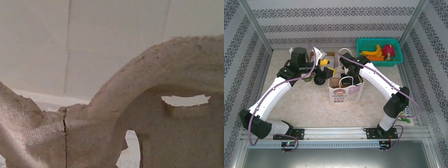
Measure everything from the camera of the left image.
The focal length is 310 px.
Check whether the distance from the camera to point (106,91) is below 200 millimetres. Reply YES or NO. YES.
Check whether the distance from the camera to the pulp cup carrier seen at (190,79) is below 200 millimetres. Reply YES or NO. YES.
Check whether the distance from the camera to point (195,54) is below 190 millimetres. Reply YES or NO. YES.
